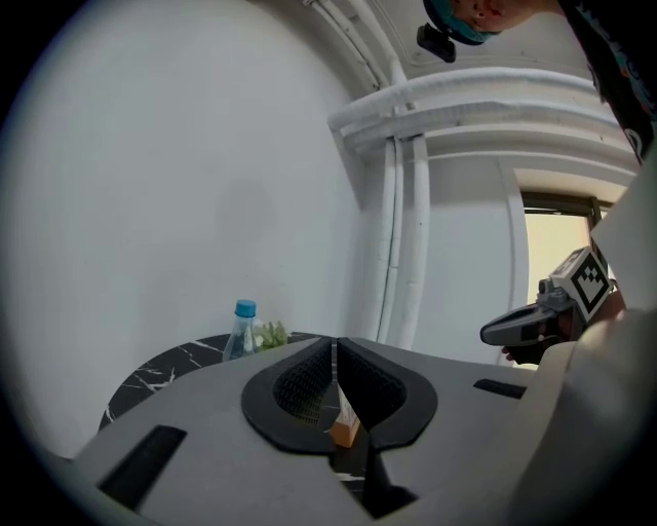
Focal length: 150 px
**Estimate the true distance between the point at (207, 185) and the point at (441, 231). In mm, please.**
1179 millimeters

**At what distance from the camera does the point at (263, 219) appear? In mm, please.**
593 millimeters

**From where this photo was taken, how far away is the point at (417, 132)? In mm, please.**
724 millimeters

**Tell me how much more distant the point at (341, 271) is than the point at (221, 170). In mm, please.**
601 millimeters

**what is distance between the point at (388, 266) and the point at (263, 219)
In mm, please.**
655 millimeters

**How far does the camera sit from the point at (388, 266)? In mm, please.**
806 millimeters

**Estimate depth: the point at (441, 231). In mm, please.**
832 millimeters

